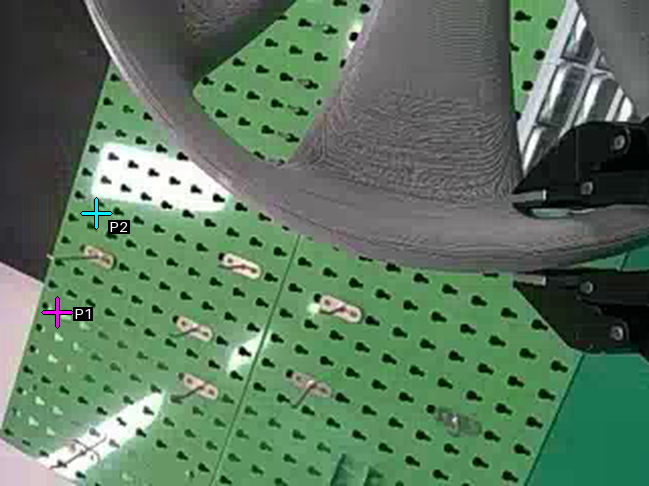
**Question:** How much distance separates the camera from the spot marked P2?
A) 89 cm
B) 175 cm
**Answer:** A) 89 cm

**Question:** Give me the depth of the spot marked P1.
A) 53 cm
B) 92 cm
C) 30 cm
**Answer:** B) 92 cm

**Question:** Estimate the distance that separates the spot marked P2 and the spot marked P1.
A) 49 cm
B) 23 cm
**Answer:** B) 23 cm

